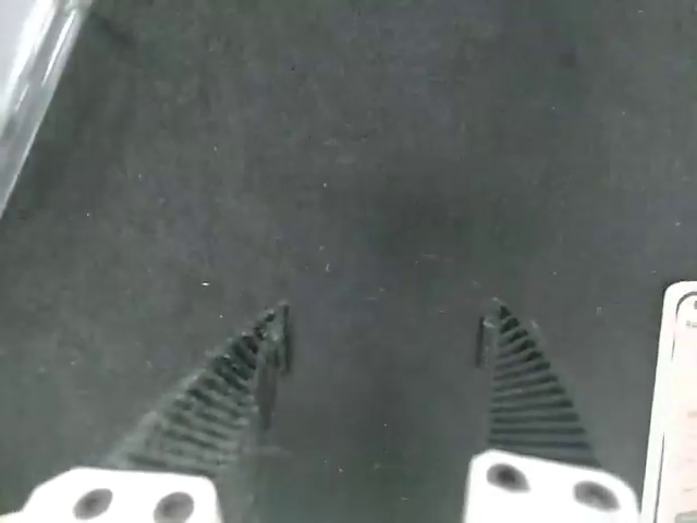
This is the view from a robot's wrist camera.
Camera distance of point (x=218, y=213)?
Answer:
around 18.5 centimetres
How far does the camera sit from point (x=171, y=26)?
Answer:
around 17.6 centimetres
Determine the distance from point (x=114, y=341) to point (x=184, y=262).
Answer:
around 3.8 centimetres
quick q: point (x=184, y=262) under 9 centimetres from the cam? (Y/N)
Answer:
N
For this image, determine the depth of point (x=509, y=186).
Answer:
around 21.0 centimetres
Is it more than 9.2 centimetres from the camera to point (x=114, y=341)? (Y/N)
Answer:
Y
